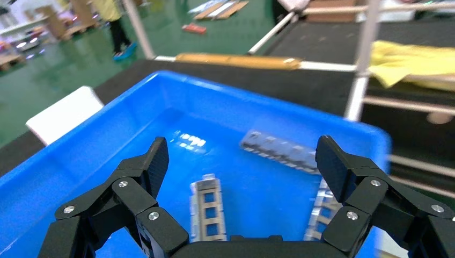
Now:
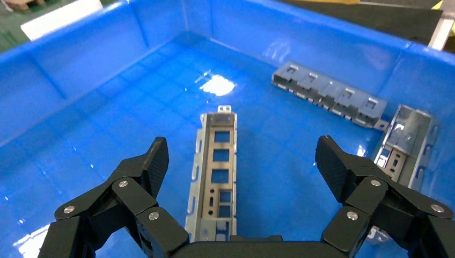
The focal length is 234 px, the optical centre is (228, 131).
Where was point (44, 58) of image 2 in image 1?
[61, 154]
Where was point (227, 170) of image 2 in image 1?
[216, 224]
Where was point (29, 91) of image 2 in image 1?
[49, 181]
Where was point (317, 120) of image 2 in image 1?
[278, 173]
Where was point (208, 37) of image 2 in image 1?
[188, 112]
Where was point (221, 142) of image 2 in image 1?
[209, 202]
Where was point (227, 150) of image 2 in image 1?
[214, 208]
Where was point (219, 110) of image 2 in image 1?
[204, 178]
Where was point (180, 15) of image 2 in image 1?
[162, 97]
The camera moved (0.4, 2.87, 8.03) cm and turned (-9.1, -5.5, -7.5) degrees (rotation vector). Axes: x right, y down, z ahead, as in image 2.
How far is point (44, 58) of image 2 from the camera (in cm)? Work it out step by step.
Match in image 1: (61, 154)
Lens distortion: small
With the camera's turn undone = (61, 154) rotated by (9.1, 5.5, 7.5) degrees = (93, 97)
Parallax in x = 93 - 44 = 49 px
Pixels from centre = 93 - 228 = -135 px
Depth = (focal length × move right - pixels from centre × move ahead) / parallax = (234 × 0.4 - (-135) × 8.03) / 49 = (93.6 - (-1084.05)) / 49 = 1177.65 / 49 = 24.0 cm
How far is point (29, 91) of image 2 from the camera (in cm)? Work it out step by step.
Match in image 1: (49, 181)
Lens distortion: small
With the camera's turn undone = (49, 181) rotated by (9.1, 5.5, 7.5) degrees = (82, 121)
Parallax in x = 82 - 29 = 53 px
Pixels from centre = 82 - 228 = -146 px
Depth = (focal length × move right - pixels from centre × move ahead) / parallax = (234 × 0.4 - (-146) × 8.03) / 53 = (93.6 - (-1172.38)) / 53 = 1265.98 / 53 = 23.9 cm
